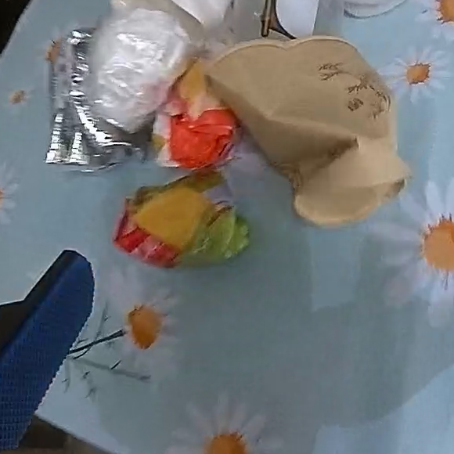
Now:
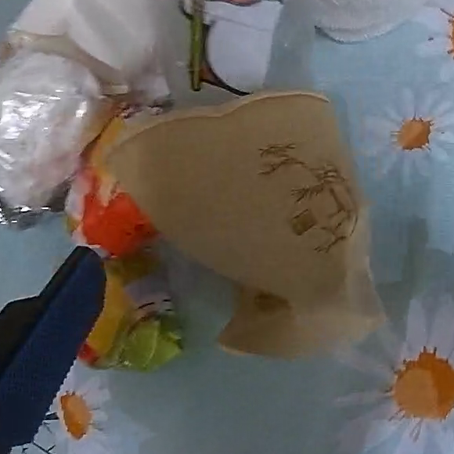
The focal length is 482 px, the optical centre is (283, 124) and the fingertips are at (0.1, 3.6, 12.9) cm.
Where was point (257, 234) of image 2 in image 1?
[324, 111]
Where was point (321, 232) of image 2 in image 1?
[368, 107]
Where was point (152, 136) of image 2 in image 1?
[242, 54]
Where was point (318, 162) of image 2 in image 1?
[359, 72]
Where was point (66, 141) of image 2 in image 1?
[163, 72]
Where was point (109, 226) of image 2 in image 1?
[196, 138]
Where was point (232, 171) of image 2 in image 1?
[302, 77]
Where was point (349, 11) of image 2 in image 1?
out of view
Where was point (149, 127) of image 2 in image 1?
[239, 48]
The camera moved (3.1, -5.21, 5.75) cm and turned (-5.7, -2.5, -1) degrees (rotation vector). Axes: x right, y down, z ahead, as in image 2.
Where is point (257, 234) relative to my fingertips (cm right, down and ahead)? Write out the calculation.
Same point in image 1: (324, 111)
Lens distortion: small
Corrected for the turn = (324, 111) rotated by (5.7, 2.5, 1) degrees = (346, 63)
Shift in y = 63 - 234 = -171 px
Pixels from centre = 63 - 124 = -61 px
Depth = (focal length * move down - pixels from centre * move ahead) / shift = (482 * (-5.21) - (-61) * 5.75) / (-171) = (-2511.22 - (-350.75)) / (-171) = -2160.47 / (-171) = 12.6 cm
Right of the camera = (x - centre x) * depth / focal length = (257 - 283) * 12.6 / 482 = -0.7 cm
Down from the camera = (y - centre y) * depth / focal length = (234 - 124) * 12.6 / 482 = 2.9 cm
From the fingertips = (right, down, depth) - fingertips = (-0.7, 2.9, 12.6) - (0.1, 3.6, 12.9) = (-0.8, -0.7, -0.3) cm
If I closed now, would that point be between the fingertips? yes
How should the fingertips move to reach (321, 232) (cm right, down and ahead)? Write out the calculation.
Same point in image 1: (368, 107)
Lens distortion: small
Corrected for the turn = (368, 107) rotated by (5.7, 2.5, 1) degrees = (391, 60)
Shift in y = 60 - 232 = -172 px
Pixels from centre = 60 - 124 = -64 px
Depth = (focal length * move down - pixels from centre * move ahead) / shift = (482 * (-5.21) - (-64) * 5.75) / (-172) = (-2511.22 - (-368)) / (-172) = -2143.22 / (-172) = 12.5 cm
Right of the camera = (x - centre x) * depth / focal length = (321 - 283) * 12.5 / 482 = 1.0 cm
Down from the camera = (y - centre y) * depth / focal length = (232 - 124) * 12.5 / 482 = 2.8 cm
From the fingertips = (right, down, depth) - fingertips = (1.0, 2.8, 12.5) - (0.1, 3.6, 12.9) = (0.9, -0.8, -0.4) cm
If I closed now, would that point be between the fingertips? yes
